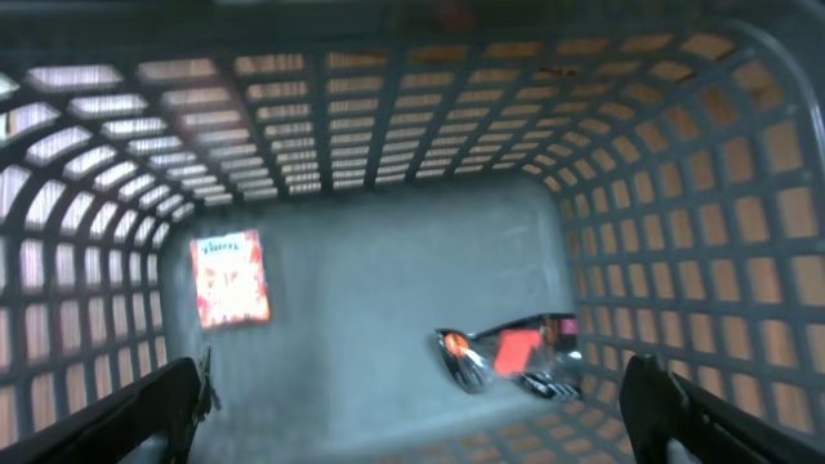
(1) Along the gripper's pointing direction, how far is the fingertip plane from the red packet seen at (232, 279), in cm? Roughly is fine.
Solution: 20 centimetres forward.
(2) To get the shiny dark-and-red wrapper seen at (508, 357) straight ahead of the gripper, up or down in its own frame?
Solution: Move the gripper down.
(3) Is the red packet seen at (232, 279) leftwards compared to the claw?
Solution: yes
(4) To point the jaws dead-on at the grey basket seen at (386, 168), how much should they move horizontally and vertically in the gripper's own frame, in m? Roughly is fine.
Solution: Shift 0.02 metres left and 0.03 metres down.
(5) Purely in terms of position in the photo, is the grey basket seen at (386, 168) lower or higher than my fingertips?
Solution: The grey basket seen at (386, 168) is higher in the photo.
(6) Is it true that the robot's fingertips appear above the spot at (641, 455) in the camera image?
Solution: Yes.
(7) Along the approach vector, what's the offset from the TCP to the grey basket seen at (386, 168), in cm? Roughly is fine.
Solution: I'd say 25 centimetres.
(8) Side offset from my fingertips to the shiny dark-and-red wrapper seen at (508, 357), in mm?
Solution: 88 millimetres right.
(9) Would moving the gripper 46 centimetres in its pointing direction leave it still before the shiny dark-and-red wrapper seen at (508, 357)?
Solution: no
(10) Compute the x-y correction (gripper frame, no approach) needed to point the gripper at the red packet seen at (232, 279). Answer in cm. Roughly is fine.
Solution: Move the gripper 14 centimetres left and 10 centimetres down.
